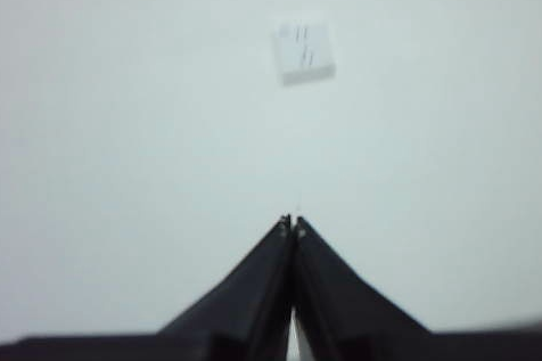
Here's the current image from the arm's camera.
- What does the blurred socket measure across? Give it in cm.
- ~9.1 cm
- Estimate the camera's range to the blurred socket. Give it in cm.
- ~82.3 cm
